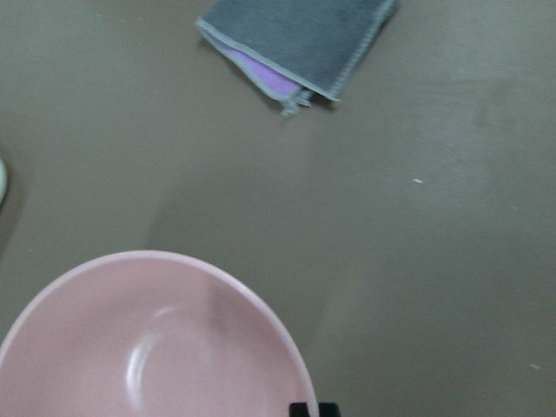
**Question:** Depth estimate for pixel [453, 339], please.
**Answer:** 250 mm

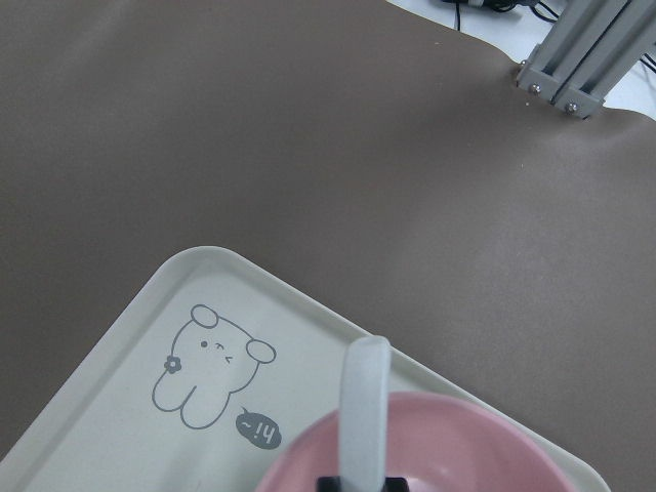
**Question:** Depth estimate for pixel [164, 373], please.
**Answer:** 276 mm

